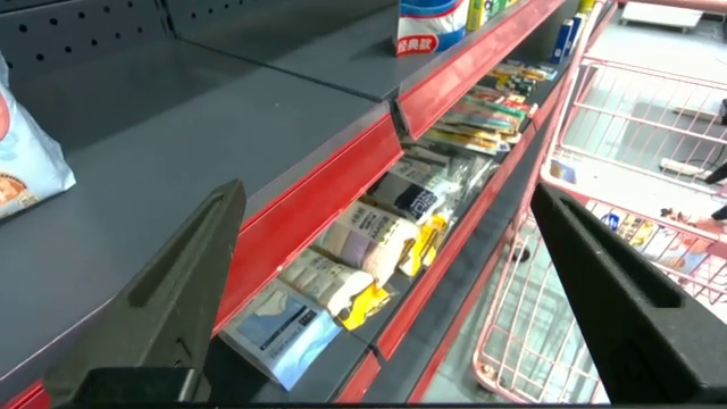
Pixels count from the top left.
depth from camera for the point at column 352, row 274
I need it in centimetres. The depth is 65.0 centimetres.
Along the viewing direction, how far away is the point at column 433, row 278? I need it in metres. Around 0.723 metres.
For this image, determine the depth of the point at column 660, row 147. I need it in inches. That's 75.6 inches.
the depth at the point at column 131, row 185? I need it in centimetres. Roughly 23.7 centimetres from the viewpoint.
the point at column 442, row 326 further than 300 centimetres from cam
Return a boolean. false
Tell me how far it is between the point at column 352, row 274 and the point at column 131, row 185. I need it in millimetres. About 453 millimetres, straight-line.
